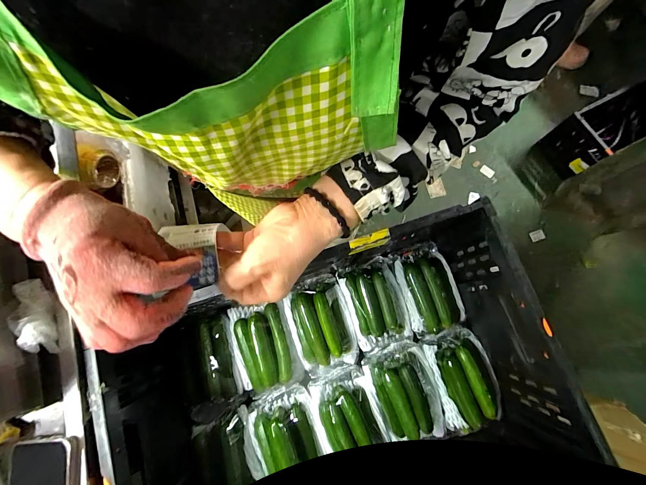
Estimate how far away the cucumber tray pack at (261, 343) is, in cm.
54.8
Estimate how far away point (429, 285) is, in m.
0.55
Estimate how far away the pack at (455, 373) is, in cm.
53.8
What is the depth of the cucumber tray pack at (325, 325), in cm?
56.0
